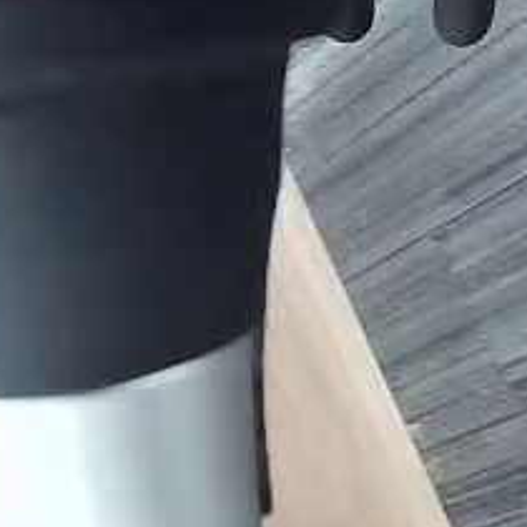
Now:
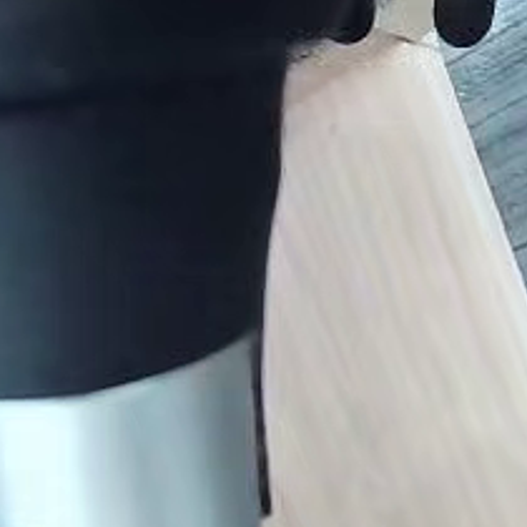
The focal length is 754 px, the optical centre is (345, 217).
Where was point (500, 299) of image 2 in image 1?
[327, 334]
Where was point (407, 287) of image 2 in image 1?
hidden
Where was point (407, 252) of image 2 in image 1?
hidden
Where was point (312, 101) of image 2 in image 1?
hidden
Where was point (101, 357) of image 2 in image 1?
on the gripper
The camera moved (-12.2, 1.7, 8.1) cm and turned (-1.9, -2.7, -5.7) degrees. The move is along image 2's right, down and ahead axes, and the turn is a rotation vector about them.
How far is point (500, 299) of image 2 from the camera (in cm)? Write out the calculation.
Same point in image 1: (327, 334)
Lens distortion: small
With the camera's turn undone = (327, 334) rotated by (1.9, 2.7, 5.7) degrees = (352, 308)
Disparity in x = 352 − 500 = -148 px
Pixels from centre = 352 − 345 = 7 px
Depth = (focal length × move right − pixels from centre × move ahead) / disparity = (754 × (-12.2) − 7 × 8.1) / (-148) = (-9198.8 − 56.7) / (-148) = -9255.5 / (-148) = 62.5 cm
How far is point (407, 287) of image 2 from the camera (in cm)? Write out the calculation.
Same point in image 1: hidden, so can't triangulate
Estimated depth ≈ 64.8 cm
